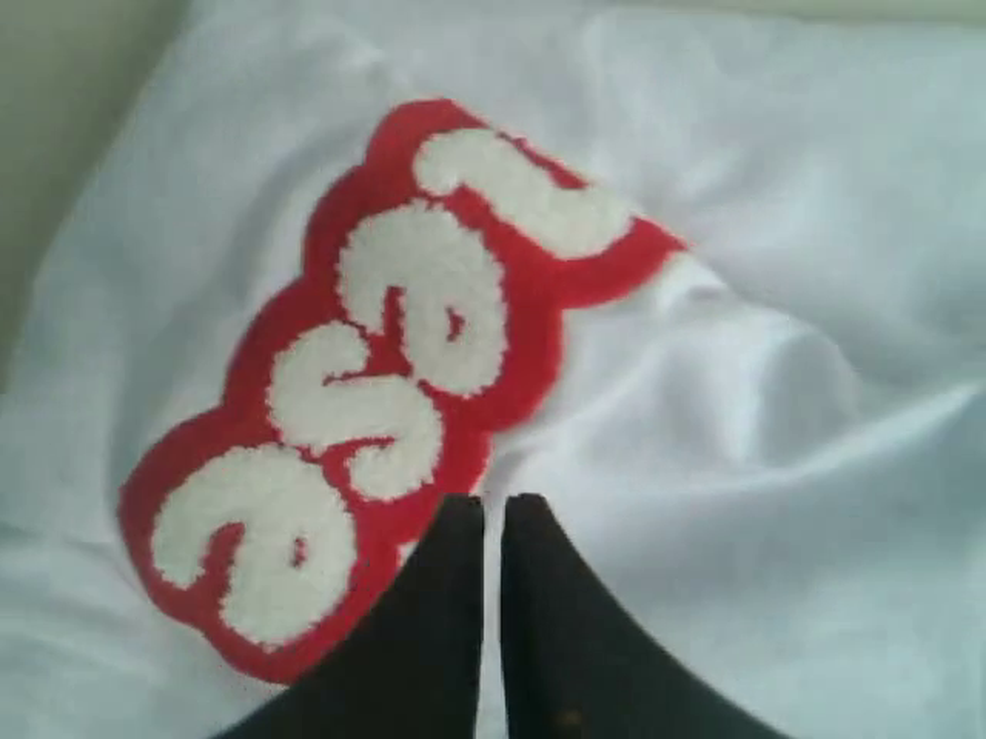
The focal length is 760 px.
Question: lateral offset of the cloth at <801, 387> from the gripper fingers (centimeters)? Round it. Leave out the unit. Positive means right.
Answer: +8

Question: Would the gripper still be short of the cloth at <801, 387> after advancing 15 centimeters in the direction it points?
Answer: no

